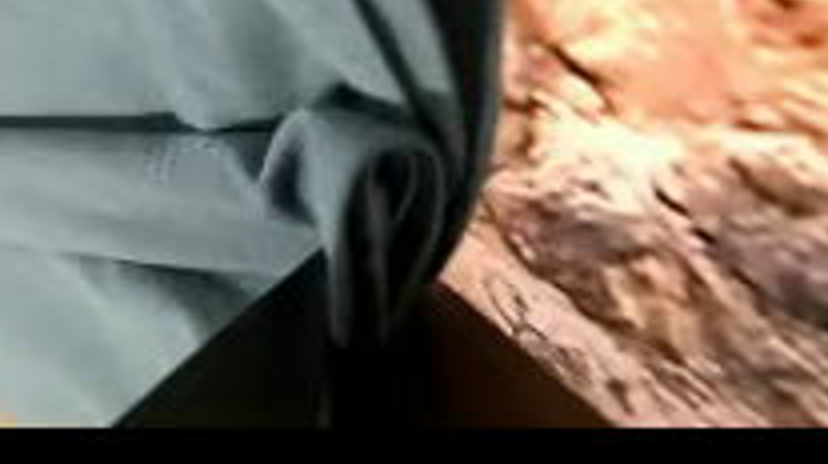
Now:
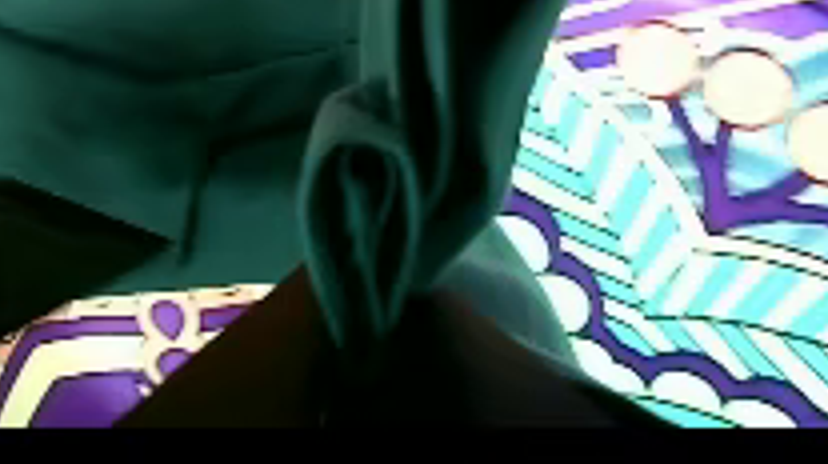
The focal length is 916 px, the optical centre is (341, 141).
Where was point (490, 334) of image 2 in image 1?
on the gripper
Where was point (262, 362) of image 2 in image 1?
on the gripper
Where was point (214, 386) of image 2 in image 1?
on the gripper
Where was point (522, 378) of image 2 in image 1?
on the gripper
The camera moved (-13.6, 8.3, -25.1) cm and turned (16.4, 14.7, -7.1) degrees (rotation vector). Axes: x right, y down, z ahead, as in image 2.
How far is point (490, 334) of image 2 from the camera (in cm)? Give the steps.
In image 1: it moves with the camera, so can't triangulate
Depth ~ 14.7 cm
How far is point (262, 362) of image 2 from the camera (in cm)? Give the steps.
In image 1: it moves with the camera, so can't triangulate
Depth ~ 14.4 cm
